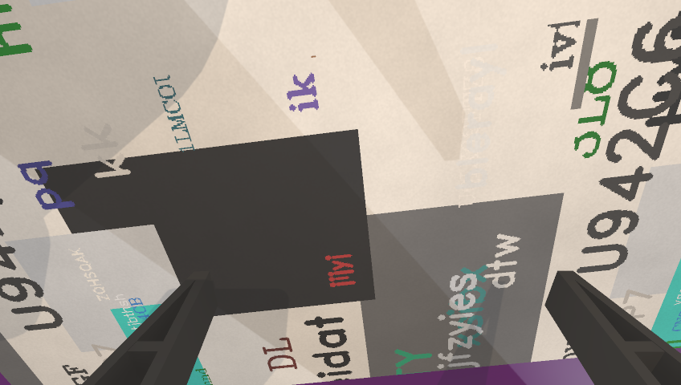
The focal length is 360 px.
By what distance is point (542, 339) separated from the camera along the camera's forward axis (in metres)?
0.14

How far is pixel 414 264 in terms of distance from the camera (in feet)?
0.39

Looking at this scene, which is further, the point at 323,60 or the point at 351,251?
the point at 351,251

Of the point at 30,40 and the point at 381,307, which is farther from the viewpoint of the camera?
the point at 381,307

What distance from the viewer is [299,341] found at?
135 millimetres

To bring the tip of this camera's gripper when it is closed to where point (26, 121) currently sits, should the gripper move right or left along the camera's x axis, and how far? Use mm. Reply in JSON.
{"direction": "left", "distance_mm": 93}

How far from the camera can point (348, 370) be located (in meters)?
0.14

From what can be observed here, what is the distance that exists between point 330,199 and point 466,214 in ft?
0.14

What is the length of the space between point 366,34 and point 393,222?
5.4 centimetres

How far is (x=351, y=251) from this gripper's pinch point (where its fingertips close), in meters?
0.02

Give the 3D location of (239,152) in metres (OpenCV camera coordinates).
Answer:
(-0.028, -0.011, 0.099)

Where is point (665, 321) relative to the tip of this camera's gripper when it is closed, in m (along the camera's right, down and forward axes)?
(0.110, 0.022, 0.036)

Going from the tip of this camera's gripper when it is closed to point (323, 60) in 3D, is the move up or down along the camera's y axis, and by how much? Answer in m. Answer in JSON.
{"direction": "up", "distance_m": 0.058}

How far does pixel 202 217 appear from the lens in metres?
0.11

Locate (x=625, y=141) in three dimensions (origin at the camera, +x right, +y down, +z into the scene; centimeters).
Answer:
(7.9, -1.4, 9.9)

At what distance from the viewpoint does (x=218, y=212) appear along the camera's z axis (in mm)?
108

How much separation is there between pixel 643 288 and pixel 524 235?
2.09 inches

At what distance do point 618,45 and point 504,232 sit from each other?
57mm

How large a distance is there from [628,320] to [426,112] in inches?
2.59

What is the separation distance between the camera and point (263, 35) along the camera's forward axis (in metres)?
0.09

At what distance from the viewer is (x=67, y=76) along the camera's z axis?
8.8cm

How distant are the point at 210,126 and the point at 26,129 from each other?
4.8 centimetres

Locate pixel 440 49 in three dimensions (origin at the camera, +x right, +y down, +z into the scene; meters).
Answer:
(0.024, -0.035, 0.087)

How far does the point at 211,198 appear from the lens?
105 mm

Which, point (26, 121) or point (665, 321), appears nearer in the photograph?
point (26, 121)
